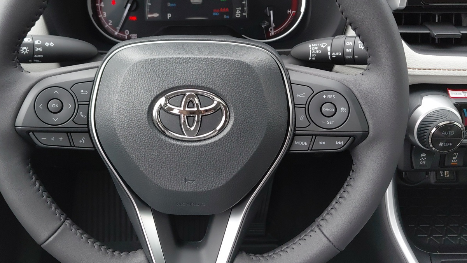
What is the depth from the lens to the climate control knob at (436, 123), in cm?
51.6
